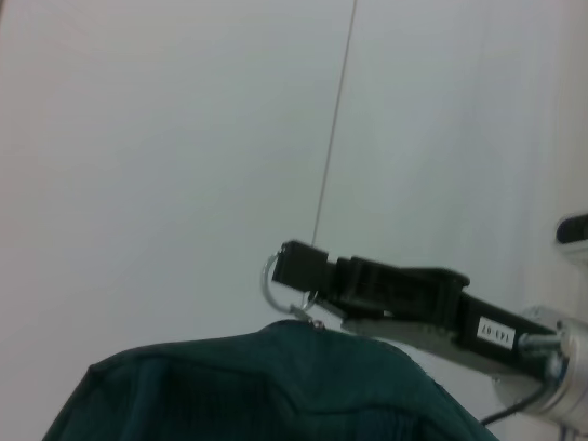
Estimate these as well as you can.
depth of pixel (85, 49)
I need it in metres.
0.479 metres

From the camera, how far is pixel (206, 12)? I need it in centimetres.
56.3 centimetres

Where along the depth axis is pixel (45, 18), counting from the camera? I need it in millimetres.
455 millimetres

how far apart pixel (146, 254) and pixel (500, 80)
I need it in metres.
0.727 metres

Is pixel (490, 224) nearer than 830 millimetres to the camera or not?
no

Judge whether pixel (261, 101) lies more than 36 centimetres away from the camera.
yes

